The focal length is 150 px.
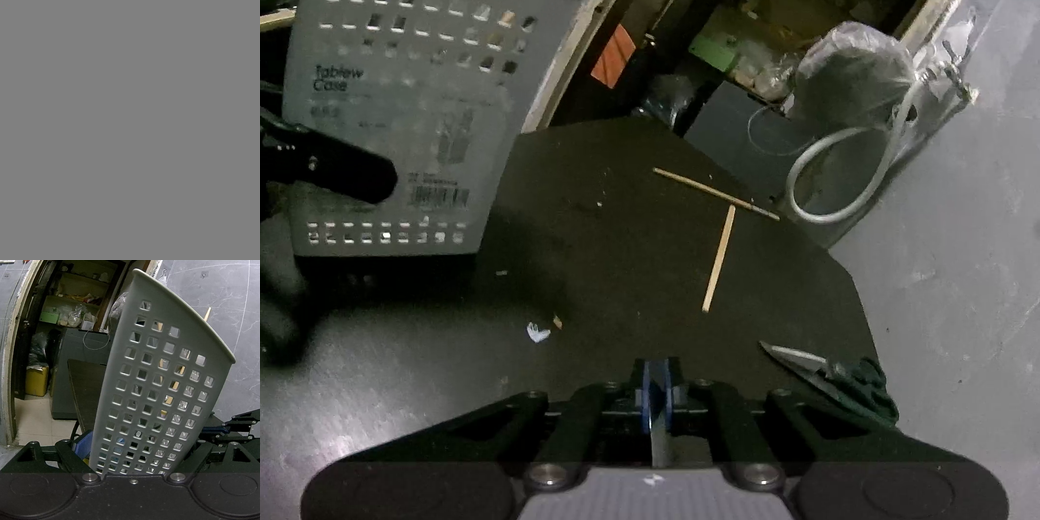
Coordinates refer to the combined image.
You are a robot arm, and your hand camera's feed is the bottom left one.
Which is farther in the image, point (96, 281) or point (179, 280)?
point (96, 281)

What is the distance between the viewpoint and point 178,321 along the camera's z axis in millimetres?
85

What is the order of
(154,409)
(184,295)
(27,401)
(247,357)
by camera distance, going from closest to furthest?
(154,409) → (247,357) → (184,295) → (27,401)

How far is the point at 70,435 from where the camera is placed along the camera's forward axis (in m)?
1.170

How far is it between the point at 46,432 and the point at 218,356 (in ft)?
4.297

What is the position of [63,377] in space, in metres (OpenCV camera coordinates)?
(-0.574, -0.116, 1.204)

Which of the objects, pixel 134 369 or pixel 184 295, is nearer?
pixel 134 369

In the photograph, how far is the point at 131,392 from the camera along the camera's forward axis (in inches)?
4.10

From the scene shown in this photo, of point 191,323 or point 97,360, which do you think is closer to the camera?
point 191,323

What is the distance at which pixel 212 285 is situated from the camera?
0.542 m

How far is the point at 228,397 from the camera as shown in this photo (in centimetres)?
47.6

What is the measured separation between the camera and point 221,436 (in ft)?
0.717

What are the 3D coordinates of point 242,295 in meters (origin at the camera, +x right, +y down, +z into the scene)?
(0.475, -0.416, 0.407)

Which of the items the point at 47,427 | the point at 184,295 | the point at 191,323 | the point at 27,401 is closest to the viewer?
the point at 191,323

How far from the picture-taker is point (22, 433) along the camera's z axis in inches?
37.88

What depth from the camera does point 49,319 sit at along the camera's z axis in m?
1.563

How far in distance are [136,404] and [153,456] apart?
0.049 meters

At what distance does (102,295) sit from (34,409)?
172.6cm

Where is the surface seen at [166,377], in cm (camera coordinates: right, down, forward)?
(2.4, -0.8, 9.8)

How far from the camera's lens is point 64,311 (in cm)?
170.2

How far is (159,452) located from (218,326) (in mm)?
644

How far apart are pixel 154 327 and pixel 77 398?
9.46 inches

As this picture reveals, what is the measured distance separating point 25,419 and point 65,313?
1.438 m
